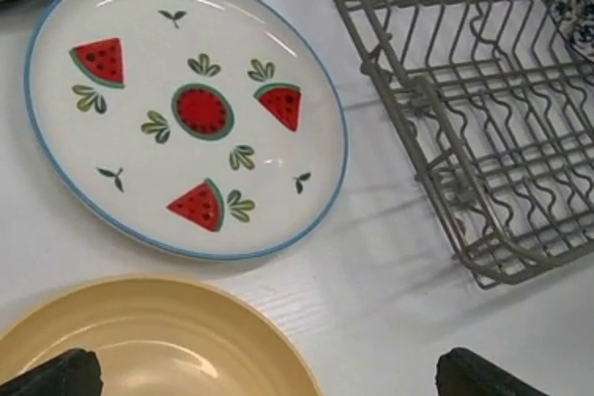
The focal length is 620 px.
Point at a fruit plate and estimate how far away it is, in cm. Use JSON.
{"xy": [185, 112], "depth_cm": 39.1}
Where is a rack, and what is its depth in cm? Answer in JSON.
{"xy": [545, 156], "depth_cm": 53.2}
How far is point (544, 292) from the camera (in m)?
0.493
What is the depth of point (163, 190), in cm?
36.8
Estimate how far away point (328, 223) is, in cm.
42.1
